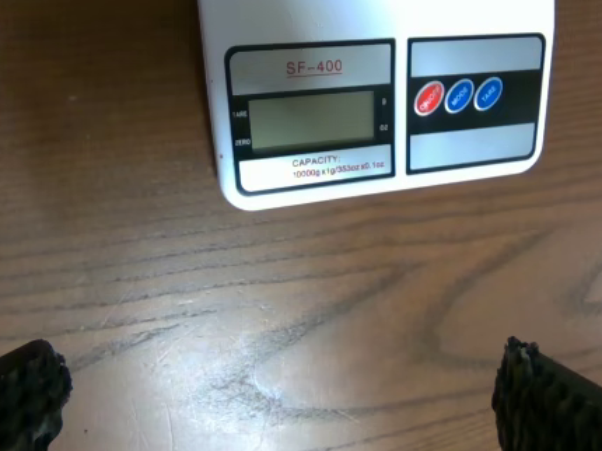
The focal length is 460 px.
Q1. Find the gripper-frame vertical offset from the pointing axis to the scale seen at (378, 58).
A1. 0.049m up.

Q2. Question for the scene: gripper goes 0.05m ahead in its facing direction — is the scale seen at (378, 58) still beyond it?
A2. Yes.

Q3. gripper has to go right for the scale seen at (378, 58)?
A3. Yes.

